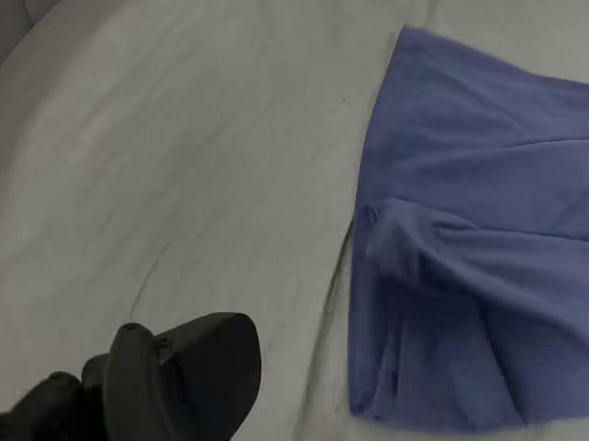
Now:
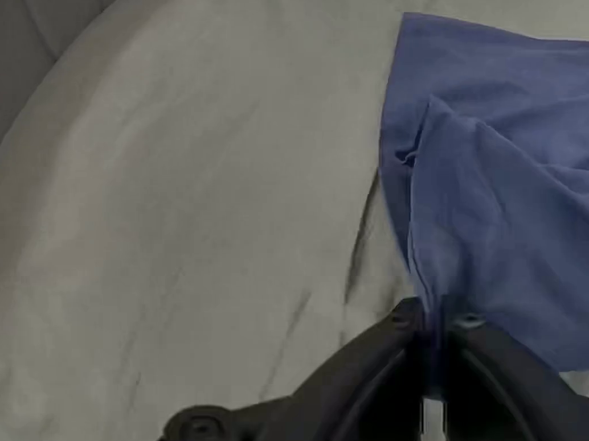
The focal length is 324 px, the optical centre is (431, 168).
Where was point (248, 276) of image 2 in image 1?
[216, 307]
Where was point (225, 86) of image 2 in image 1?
[203, 85]
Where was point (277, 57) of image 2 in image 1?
[262, 59]
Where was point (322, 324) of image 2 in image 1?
[293, 365]
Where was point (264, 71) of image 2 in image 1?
[246, 73]
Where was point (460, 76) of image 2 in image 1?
[453, 107]
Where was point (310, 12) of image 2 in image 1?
[302, 12]
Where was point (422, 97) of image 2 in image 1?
[413, 126]
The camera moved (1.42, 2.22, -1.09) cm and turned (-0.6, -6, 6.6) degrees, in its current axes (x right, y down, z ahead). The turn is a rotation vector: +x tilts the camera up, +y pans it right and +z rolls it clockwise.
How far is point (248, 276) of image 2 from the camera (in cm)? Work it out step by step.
Match in image 1: (216, 307)
Lens distortion: too large to triangulate
Depth by eye ~ 15.9 cm
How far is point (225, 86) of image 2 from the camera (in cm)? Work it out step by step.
Match in image 1: (203, 85)
Lens distortion: too large to triangulate
Depth by eye ~ 23.8 cm
